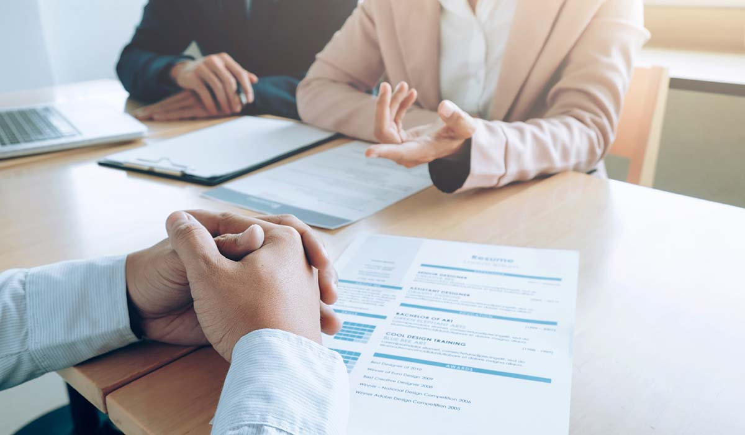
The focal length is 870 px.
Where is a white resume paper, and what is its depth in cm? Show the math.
Location: (327, 186)
Endpoints: (206, 196), (429, 179)
Size in pixels = √((429 - 206)² + (196 - 179)²) = 224 px
Real size ≈ 26.8 cm
Distance from the camera = focal length · real size / size in pixels = 870 · 26.8 / 224 = 104.1 cm
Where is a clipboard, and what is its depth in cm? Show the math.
Location: (221, 150)
Endpoints: (98, 163), (335, 134)
Size in pixels = √((335 - 98)² + (163 - 134)²) = 239 px
Real size ≈ 32.6 cm
Distance from the camera = focal length · real size / size in pixels = 870 · 32.6 / 239 = 118.7 cm
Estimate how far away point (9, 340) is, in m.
0.722
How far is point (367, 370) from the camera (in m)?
0.691
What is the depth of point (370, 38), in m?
1.350
